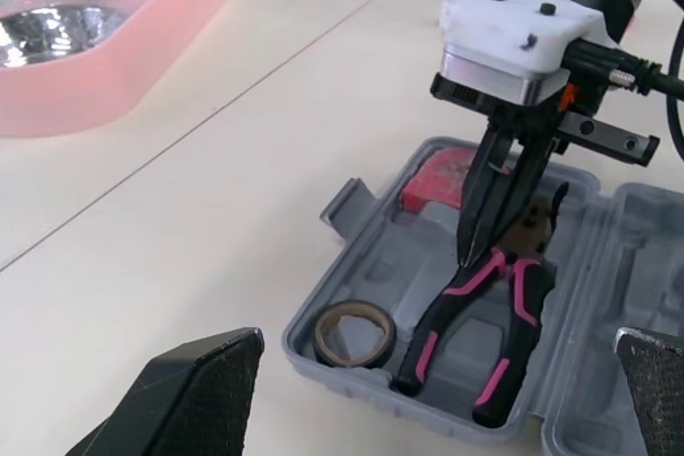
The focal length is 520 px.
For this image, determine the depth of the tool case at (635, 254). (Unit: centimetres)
28.5 cm.

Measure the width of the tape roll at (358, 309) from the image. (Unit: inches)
1.6 in.

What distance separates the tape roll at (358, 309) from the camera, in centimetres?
26.9 cm.

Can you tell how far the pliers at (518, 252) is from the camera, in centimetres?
28.7 cm.

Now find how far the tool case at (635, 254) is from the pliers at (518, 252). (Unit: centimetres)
6.6 cm.

